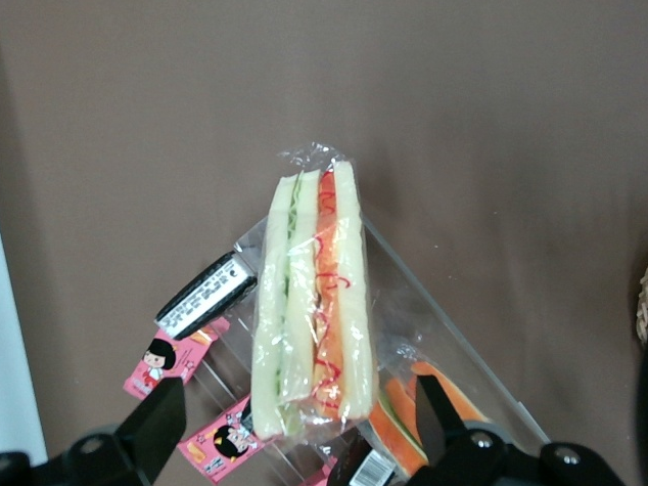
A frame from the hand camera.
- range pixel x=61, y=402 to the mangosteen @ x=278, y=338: Not in this picture
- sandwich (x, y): x=314, y=305
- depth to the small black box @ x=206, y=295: 10.7 inches
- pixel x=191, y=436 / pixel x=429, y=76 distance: 16.2 inches
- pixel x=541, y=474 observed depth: 3.5 inches
